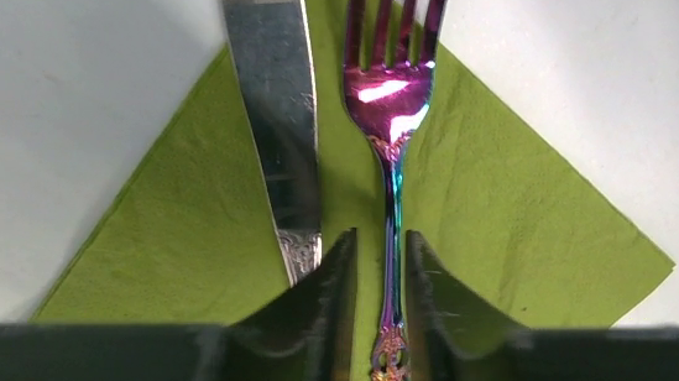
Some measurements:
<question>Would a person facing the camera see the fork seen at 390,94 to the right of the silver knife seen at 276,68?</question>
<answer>no</answer>
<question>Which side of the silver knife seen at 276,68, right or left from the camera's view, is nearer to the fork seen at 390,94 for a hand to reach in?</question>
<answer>right</answer>
